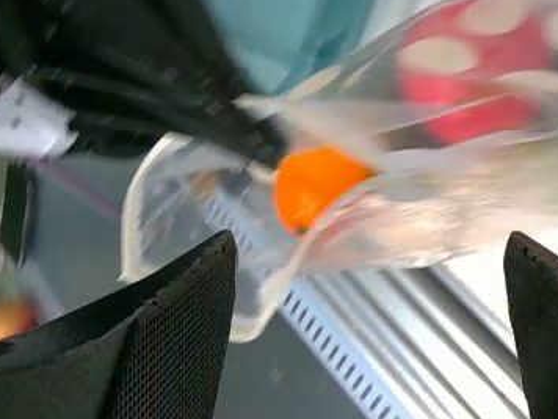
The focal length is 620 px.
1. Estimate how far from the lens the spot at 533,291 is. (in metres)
The spot at 533,291 sits about 0.118 metres away.
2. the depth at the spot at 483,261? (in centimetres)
The camera is 42.1 centimetres from the spot at 483,261.
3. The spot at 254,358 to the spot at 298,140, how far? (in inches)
Roughly 17.6 inches.
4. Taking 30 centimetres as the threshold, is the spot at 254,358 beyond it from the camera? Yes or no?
Yes.
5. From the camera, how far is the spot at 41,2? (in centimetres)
Depth: 15.9 centimetres.
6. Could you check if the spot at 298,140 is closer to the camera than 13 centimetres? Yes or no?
No.
